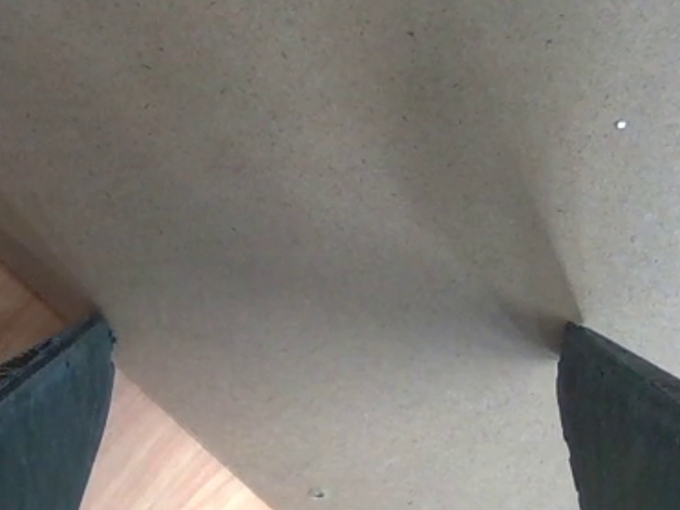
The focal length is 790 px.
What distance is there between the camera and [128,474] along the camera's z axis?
0.556ft

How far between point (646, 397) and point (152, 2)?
8.5cm

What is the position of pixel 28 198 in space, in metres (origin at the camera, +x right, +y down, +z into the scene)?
(-0.050, -0.009, 0.127)

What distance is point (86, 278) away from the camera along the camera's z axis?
5.52 inches

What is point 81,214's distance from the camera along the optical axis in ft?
0.423

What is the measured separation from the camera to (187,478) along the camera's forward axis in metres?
0.180

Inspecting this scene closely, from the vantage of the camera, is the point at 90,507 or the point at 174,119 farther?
the point at 90,507

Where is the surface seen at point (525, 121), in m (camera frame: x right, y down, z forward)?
(0.027, -0.019, 0.114)

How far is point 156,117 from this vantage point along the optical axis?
11.5 cm

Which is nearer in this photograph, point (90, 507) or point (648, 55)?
point (648, 55)

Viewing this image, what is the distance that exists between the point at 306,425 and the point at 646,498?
7.9 centimetres

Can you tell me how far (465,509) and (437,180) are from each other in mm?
103

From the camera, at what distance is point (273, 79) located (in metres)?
0.110

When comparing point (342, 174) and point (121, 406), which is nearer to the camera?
point (342, 174)

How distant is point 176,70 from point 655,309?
0.091 meters

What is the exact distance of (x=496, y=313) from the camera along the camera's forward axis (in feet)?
0.469

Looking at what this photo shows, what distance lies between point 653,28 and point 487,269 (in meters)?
0.048

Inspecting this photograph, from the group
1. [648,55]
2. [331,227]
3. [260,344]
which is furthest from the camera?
[260,344]

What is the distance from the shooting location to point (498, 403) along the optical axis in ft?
0.533

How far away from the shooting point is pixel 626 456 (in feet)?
0.377

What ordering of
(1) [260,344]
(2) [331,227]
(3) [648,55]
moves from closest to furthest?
(3) [648,55], (2) [331,227], (1) [260,344]

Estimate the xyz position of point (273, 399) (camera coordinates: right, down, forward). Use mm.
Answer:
(-14, 30, 164)

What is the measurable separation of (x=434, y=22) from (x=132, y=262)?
6.6cm
